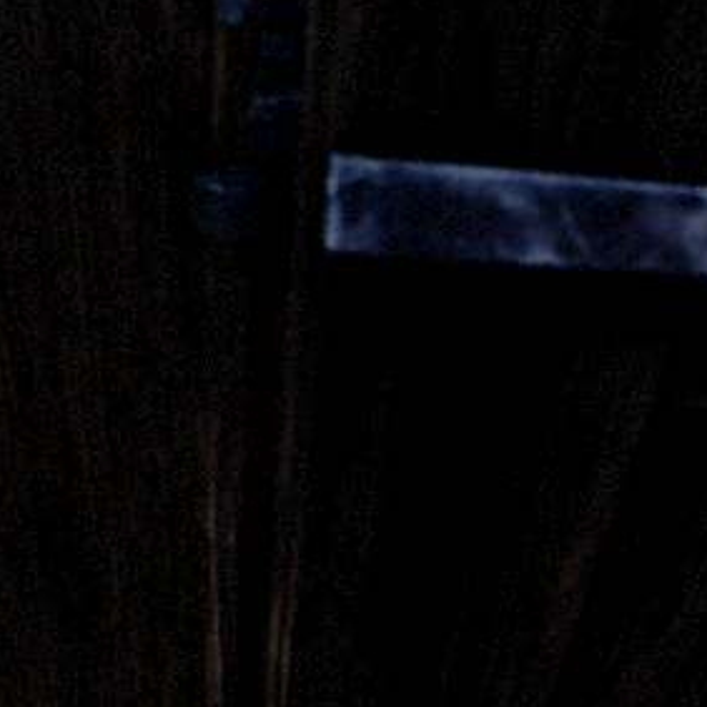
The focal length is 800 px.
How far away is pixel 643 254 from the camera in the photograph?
27cm

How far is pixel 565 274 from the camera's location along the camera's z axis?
267mm

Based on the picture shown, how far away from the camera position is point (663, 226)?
0.26 meters

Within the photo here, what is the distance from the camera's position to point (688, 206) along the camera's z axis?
0.26 meters

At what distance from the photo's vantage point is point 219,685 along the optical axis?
593 millimetres
